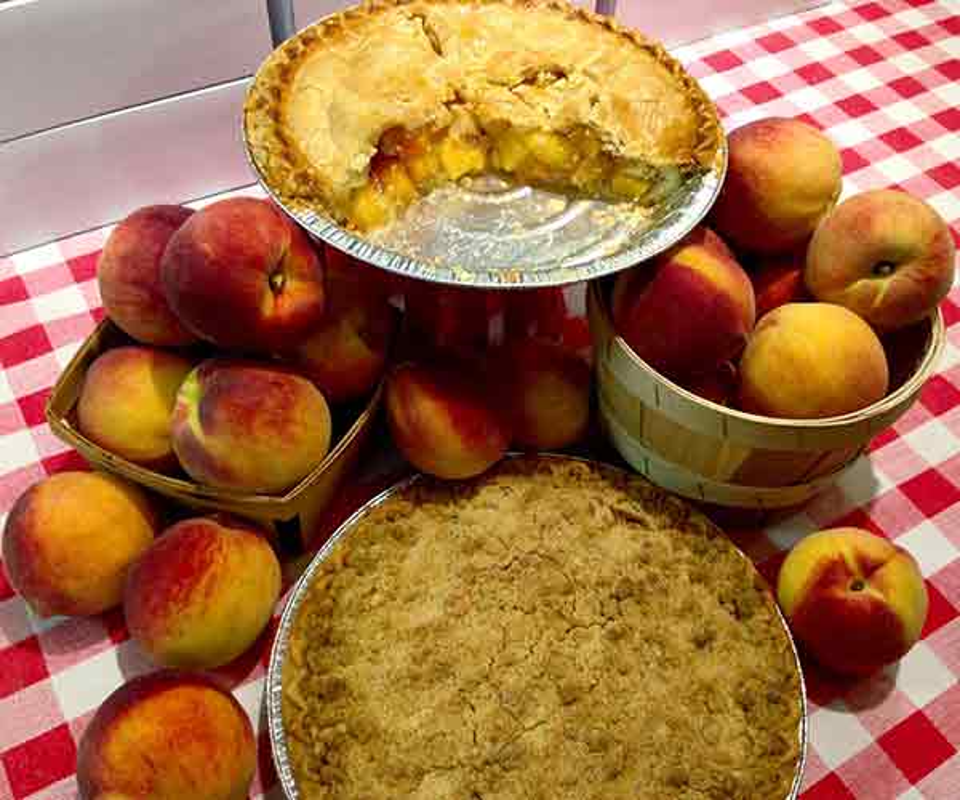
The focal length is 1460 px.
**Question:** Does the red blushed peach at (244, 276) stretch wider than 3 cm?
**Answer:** Yes

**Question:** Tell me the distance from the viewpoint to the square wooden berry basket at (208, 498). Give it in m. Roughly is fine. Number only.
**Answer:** 0.72

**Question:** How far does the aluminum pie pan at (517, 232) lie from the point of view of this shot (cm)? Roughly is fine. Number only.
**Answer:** 79

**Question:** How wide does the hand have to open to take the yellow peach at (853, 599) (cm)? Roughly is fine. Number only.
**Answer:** 7

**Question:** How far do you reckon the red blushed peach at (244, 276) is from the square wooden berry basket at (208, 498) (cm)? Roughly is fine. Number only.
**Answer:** 11

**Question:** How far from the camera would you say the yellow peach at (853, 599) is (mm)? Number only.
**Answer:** 703

